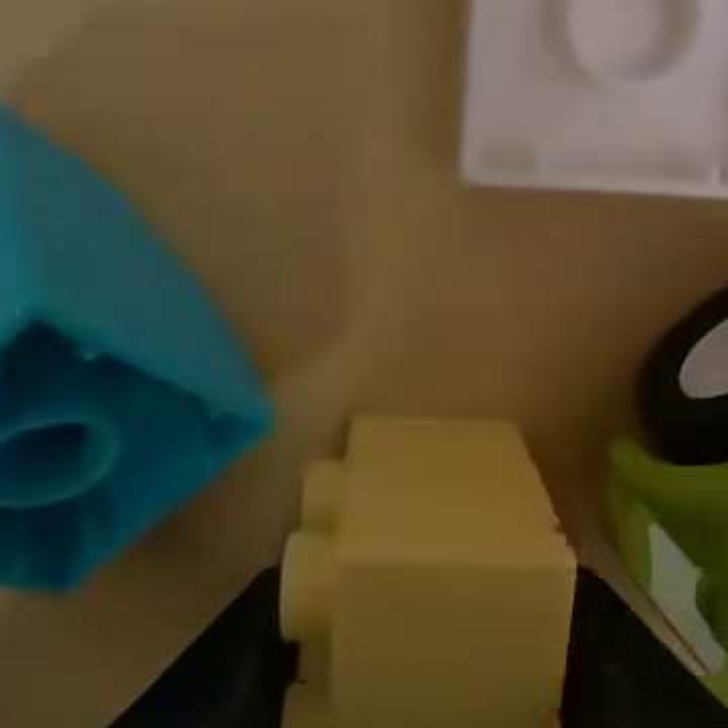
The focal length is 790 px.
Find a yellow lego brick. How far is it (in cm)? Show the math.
Location: (429, 563)
Opposite edges: (281, 607), (568, 621)
Size in the image = √((568 - 281)² + (621 - 607)²) = 287 px
Real size ≈ 2.4 cm
Depth = focal length × real size / size in the image = 790 × 2.4 / 287 = 6.6 cm
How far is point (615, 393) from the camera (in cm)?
9.6
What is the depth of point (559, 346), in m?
0.094
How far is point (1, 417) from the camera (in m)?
0.070
